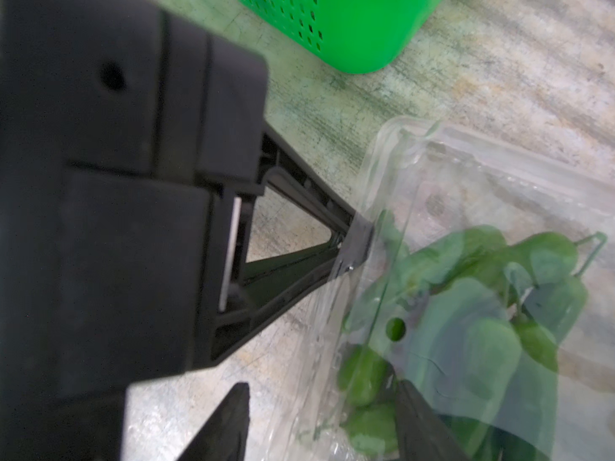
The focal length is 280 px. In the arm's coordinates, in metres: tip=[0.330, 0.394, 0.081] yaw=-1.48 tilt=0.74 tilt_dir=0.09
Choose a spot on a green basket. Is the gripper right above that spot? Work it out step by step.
Green basket: pixel (357, 34)
Spot straight below the gripper: (322, 372)
Error right in the image: about 0.019 m
Error up in the image: about 0.174 m
Image right, in the arm's axes = (cos(yaw), sin(yaw)) = (cos(-1.48), sin(-1.48)) = (0.091, -0.996)
Image up, in the arm's axes = (-sin(yaw), cos(yaw)) = (0.996, 0.091)
Move = error right * image right + error up * image up = 0.019 * (0.091, -0.996) + 0.174 * (0.996, 0.091) = (0.175, -0.003) m
Target = tip + move = (0.330, 0.394) + (0.175, -0.003) = (0.505, 0.391) m
Distance to move = sqrt(0.175^2 + (-0.003)^2) = 0.175 m
Lined up (within 0.02 m)? 0.175 >= 0.02, so no
